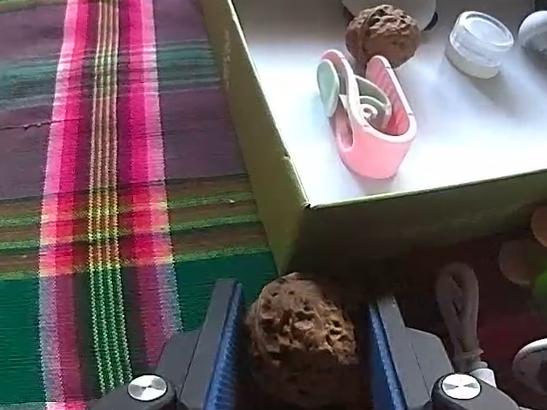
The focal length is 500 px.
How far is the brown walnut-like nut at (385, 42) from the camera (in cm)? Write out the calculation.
Physical size: about 2.4 cm
Opposite edges: (374, 7), (393, 67)
Size in pixels = sqrt((393 - 374)^2 + (67 - 7)^2) = 63 px
Depth = focal length * physical size / size in pixels = 500 * 2.4 / 63 = 19.0 cm
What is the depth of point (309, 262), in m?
0.126
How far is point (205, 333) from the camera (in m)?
0.096
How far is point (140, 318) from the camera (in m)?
0.121
